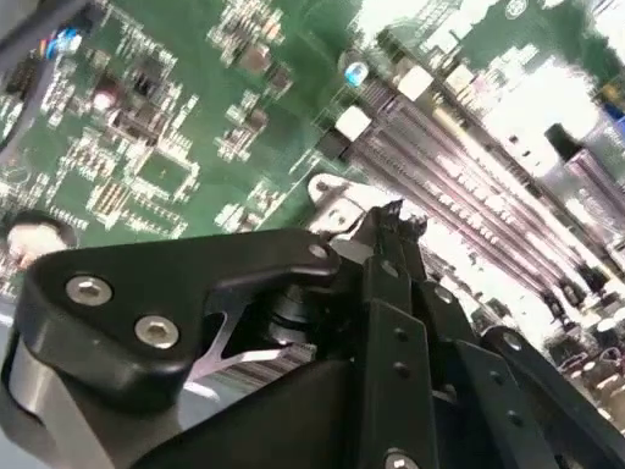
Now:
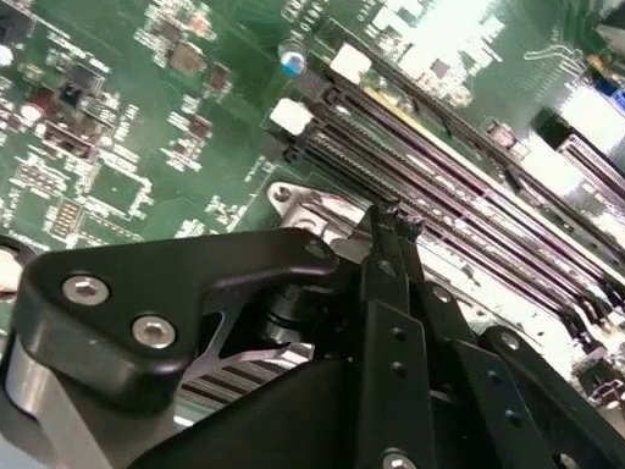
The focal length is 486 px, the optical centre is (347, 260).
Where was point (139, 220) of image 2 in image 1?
[182, 202]
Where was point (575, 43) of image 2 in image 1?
[594, 71]
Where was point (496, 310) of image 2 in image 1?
[491, 293]
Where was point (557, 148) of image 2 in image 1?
[568, 159]
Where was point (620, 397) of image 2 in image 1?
[583, 367]
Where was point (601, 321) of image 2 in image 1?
[579, 305]
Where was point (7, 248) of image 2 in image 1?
[50, 224]
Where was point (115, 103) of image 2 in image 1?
[177, 92]
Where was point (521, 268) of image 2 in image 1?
[518, 256]
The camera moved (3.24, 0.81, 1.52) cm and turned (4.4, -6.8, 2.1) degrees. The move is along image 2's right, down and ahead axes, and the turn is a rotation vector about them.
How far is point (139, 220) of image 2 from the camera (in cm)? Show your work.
In image 1: (182, 202)
Lens distortion: small
Without the rotation = (182, 202) rotated by (-4.4, 6.8, -2.1) degrees = (244, 246)
Disparity in x = 244 − 139 = 105 px
Pixels from centre = 244 − 347 = -103 px
Depth = (focal length × move right − pixels from centre × move ahead) / disparity = (486 × 3.24 − (-103) × 1.52) / 105 = (1574.64 − (-156.56)) / 105 = 1731.2 / 105 = 16.5 cm
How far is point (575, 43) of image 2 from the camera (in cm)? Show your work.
In image 1: (594, 71)
Lens distortion: small
Without the rotation = (594, 71) rotated by (-4.4, 6.8, -2.1) degrees = (656, 91)
Disparity in x = 656 − 575 = 81 px
Pixels from centre = 656 − 347 = 309 px
Depth = (focal length × move right − pixels from centre × move ahead) / disparity = (486 × 3.24 − 309 × 1.52) / 81 = (1574.64 − 469.68) / 81 = 1104.96 / 81 = 13.6 cm
